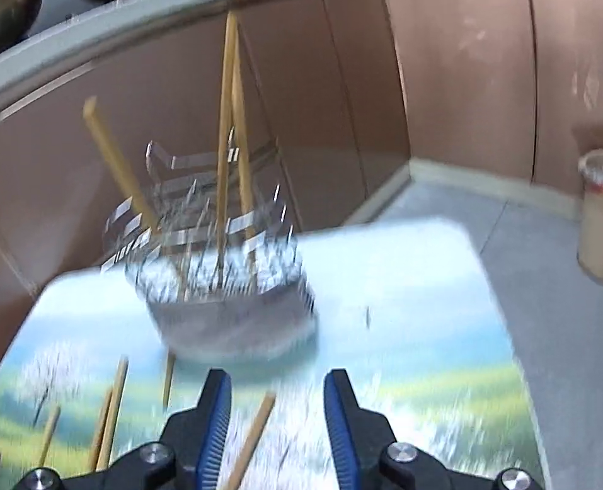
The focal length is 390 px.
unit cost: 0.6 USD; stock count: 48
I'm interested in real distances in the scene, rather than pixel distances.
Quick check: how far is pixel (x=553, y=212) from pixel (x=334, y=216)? 717 mm
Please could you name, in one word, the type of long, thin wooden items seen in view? Sticks
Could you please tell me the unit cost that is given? The unit cost is 0.6 USD.
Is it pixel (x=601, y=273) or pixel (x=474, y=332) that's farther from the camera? pixel (x=601, y=273)
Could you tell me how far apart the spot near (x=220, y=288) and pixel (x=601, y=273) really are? 992 mm
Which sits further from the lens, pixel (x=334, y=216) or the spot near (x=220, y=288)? pixel (x=334, y=216)
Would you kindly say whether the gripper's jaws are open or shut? The gripper's jaws are open.
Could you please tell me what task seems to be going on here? The gripper seems to be picking up sticks from the table, perhaps to put them in the wire basket.
